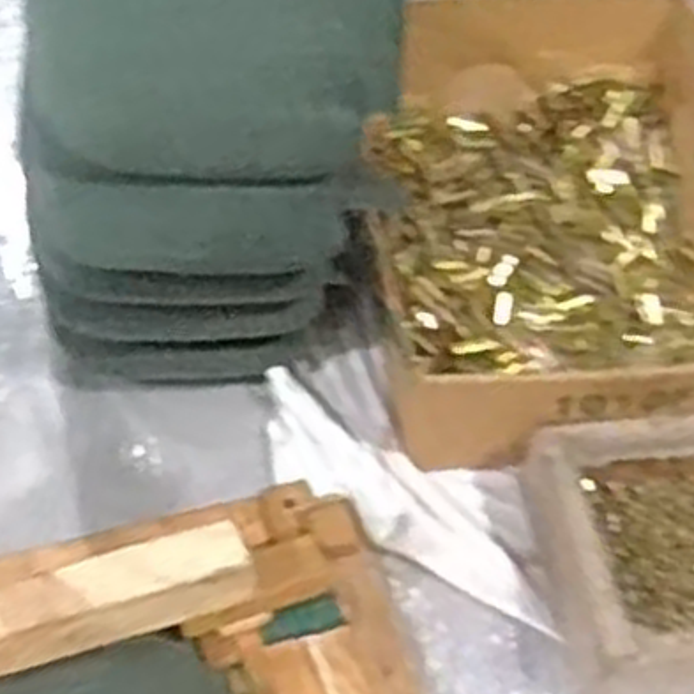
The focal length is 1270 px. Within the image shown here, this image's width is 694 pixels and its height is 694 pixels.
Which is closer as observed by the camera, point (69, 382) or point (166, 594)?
point (166, 594)

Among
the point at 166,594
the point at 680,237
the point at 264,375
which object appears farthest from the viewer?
the point at 680,237

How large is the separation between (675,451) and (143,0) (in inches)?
17.78

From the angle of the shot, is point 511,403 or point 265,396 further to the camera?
point 265,396

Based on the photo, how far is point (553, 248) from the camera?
1024 mm

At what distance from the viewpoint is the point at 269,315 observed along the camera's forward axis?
2.881ft

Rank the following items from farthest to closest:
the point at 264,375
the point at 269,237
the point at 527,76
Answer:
1. the point at 527,76
2. the point at 264,375
3. the point at 269,237

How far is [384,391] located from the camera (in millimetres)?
929

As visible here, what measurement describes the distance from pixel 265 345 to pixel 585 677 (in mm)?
302

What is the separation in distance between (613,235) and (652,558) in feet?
0.947

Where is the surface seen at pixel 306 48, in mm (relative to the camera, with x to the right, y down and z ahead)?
(-24, -181, 758)

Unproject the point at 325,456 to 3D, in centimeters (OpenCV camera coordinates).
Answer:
(-1.6, 7.6, 90.2)

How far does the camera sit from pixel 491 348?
0.946m

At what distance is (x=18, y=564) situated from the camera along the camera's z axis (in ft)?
2.611

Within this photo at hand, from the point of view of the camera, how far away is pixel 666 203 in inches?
41.27

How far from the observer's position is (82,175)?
0.754 m

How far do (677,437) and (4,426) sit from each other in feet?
1.504

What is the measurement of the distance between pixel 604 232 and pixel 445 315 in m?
0.168

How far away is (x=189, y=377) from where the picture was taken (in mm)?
938

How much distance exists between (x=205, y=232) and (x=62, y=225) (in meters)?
0.088

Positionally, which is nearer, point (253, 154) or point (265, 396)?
point (253, 154)

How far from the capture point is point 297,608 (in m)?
0.783

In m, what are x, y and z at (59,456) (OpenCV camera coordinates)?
(-0.206, 0.079, 0.900)
